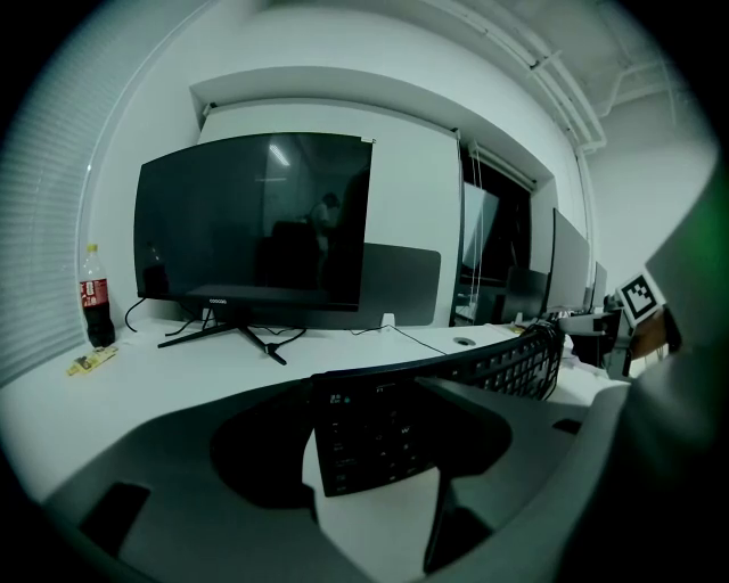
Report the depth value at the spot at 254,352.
32.7 centimetres, roughly.
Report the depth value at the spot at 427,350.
40.6 centimetres, roughly.
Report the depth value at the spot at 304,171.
28.4 centimetres, roughly.
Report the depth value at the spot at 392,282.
48.8 centimetres, roughly.
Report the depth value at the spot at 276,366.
29.5 centimetres, roughly.
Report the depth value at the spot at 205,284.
30.4 centimetres, roughly.
